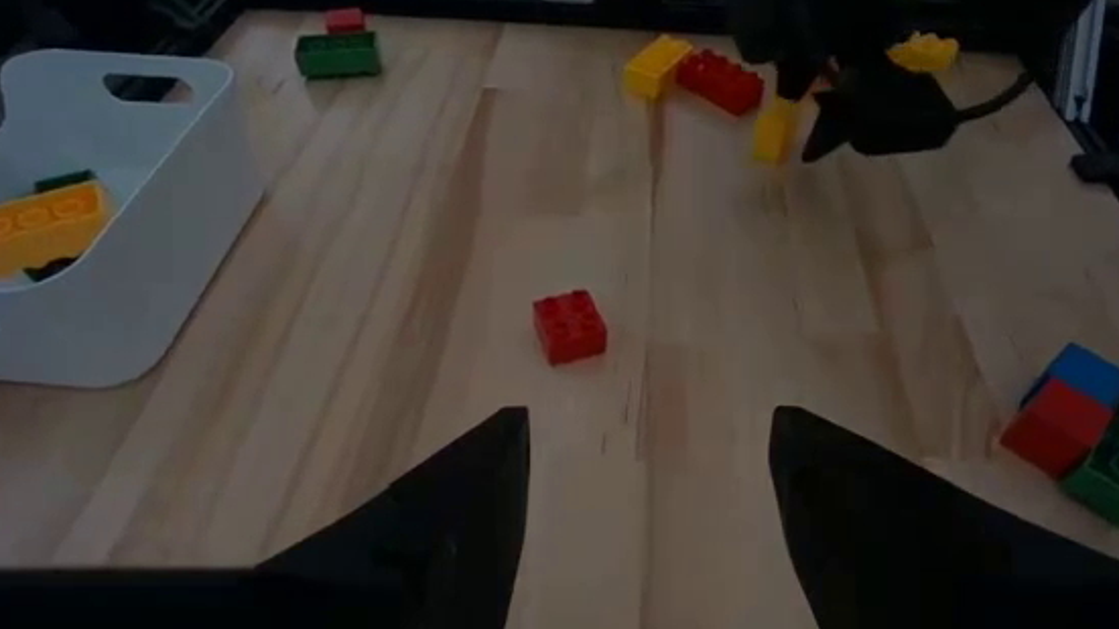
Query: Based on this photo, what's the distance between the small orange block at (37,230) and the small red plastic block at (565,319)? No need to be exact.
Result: Straight line: 27 cm.
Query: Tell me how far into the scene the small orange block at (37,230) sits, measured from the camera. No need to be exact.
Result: Its depth is about 33 cm.
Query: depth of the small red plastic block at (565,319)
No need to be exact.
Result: Its depth is about 35 cm.
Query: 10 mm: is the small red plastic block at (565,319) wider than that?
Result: Yes.
